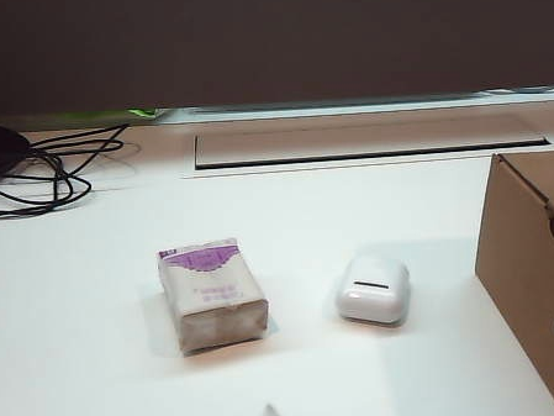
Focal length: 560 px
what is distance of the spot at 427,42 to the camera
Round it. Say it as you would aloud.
Twenty-six inches.
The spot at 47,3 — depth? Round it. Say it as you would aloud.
Twenty-four inches.
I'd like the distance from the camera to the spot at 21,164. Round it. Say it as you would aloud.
Twenty-four inches.
